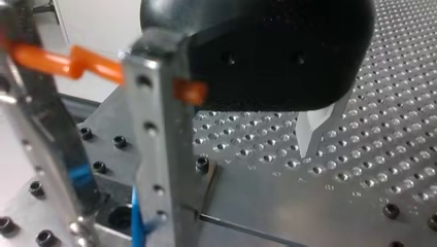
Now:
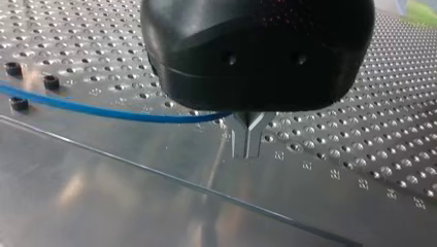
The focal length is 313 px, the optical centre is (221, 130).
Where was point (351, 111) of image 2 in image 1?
out of view
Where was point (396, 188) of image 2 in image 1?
out of view
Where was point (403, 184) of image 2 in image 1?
out of view
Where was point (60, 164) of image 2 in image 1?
out of view
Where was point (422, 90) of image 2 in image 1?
out of view
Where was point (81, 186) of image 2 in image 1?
out of view
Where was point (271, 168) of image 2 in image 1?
out of view
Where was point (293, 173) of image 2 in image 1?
out of view
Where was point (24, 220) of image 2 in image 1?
out of view
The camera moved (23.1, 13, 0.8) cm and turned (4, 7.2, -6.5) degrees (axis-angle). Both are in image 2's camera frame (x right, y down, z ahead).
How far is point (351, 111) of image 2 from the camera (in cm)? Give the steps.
Match in image 1: out of view, so can't triangulate
Depth ≈ 29.8 cm
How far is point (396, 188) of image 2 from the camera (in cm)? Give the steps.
Match in image 1: out of view, so can't triangulate
Depth ≈ 22.2 cm
